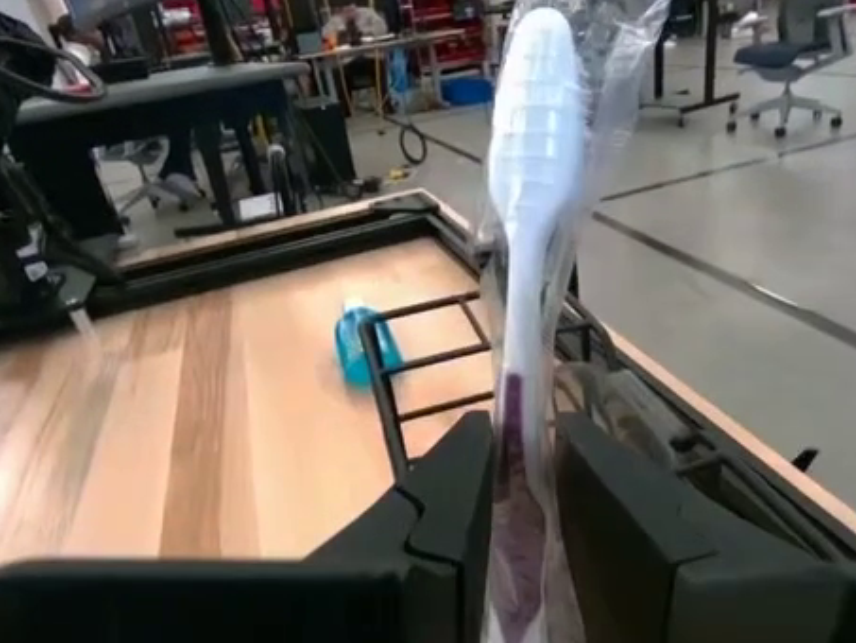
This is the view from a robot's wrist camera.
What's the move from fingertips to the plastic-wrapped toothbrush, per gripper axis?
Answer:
right 0.1 cm; up 5.0 cm; forward 0.8 cm
